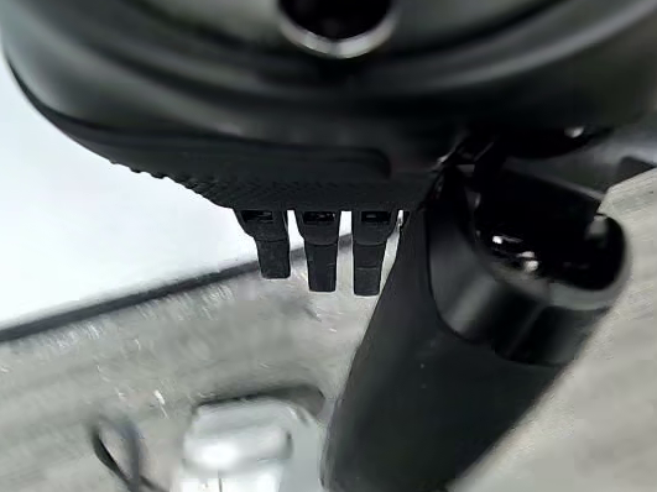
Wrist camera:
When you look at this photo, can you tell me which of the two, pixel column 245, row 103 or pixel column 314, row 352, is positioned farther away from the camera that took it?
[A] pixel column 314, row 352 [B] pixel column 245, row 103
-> [A] pixel column 314, row 352
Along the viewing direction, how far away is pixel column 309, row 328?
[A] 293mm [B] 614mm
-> [B] 614mm
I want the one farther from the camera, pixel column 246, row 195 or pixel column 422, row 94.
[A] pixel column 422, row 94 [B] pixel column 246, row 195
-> [B] pixel column 246, row 195
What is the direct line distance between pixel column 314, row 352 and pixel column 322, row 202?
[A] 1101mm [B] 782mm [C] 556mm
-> [C] 556mm
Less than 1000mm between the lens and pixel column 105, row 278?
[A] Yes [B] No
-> [A] Yes
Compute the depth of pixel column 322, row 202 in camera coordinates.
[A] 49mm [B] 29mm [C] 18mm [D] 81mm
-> [D] 81mm
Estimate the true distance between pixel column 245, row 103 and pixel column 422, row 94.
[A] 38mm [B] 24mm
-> [B] 24mm
